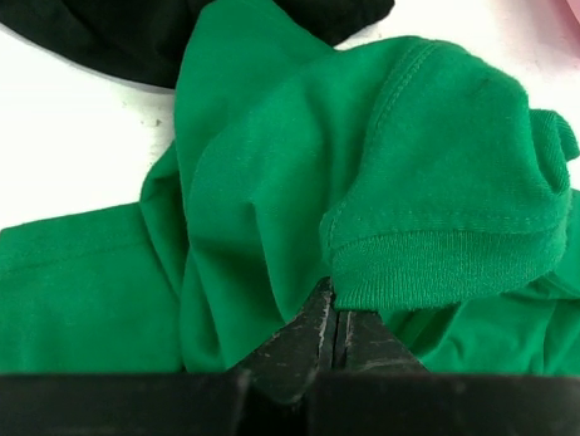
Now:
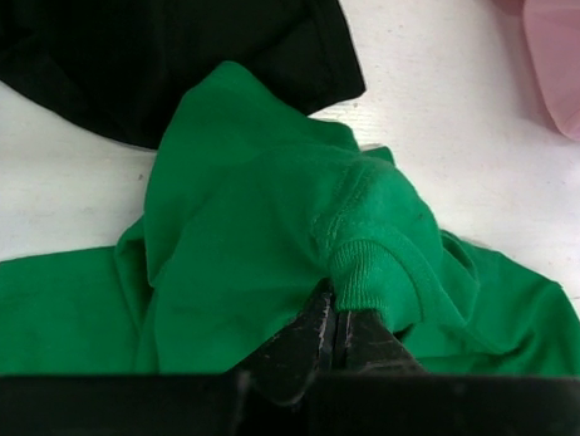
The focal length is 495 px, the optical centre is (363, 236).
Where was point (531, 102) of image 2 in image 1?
[555, 26]
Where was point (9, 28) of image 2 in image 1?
out of view
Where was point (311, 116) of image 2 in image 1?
[336, 47]
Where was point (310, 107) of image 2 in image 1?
[334, 36]
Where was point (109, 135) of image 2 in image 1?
[120, 71]
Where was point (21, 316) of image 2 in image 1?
[33, 290]
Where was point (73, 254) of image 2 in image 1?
[88, 214]
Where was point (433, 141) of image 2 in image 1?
hidden
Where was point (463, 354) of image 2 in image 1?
[543, 298]
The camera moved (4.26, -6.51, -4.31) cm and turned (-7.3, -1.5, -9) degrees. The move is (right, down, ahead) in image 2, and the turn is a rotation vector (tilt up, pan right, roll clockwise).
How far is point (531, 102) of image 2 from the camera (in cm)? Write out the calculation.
In image 1: (555, 26)
Lens distortion: small
With the camera's turn undone = (555, 26) rotated by (7.3, 1.5, 9) degrees = (621, -19)
Parallax in y = -19 - 102 = -121 px
Pixels from centre = -19 - 236 = -255 px
Depth = (focal length × move down - pixels from centre × move ahead) / parallax = (495 × (-6.51) - (-255) × (-4.31)) / (-121) = (-3222.45 - 1099.05) / (-121) = -4321.5 / (-121) = 35.7 cm
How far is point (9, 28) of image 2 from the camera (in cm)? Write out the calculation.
In image 1: out of view, so can't triangulate
Estimated depth ≈ 22.6 cm
